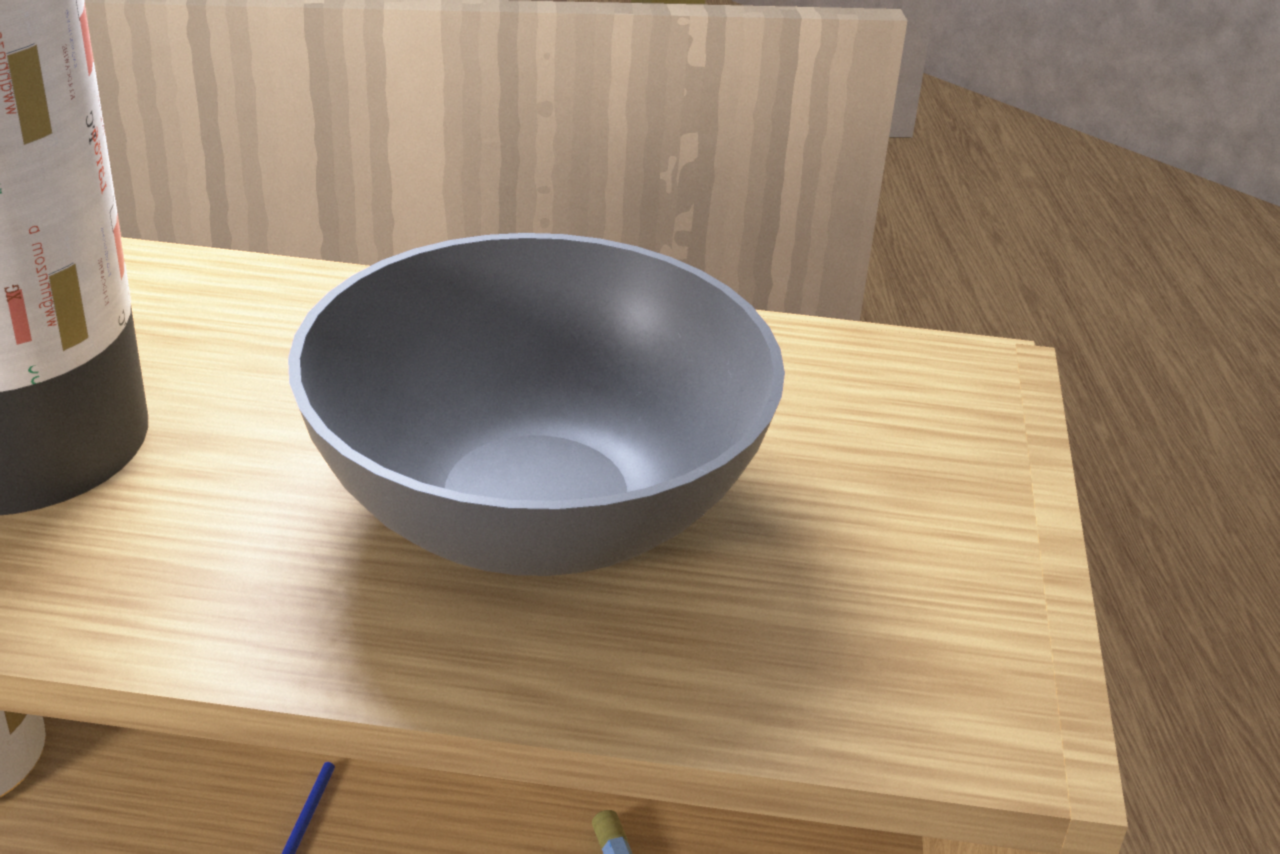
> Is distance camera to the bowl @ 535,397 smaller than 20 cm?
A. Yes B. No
B
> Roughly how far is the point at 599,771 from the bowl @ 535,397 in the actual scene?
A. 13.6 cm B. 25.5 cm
A
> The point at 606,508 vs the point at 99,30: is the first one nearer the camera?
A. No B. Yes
B
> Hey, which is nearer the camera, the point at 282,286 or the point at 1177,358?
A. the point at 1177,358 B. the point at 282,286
B
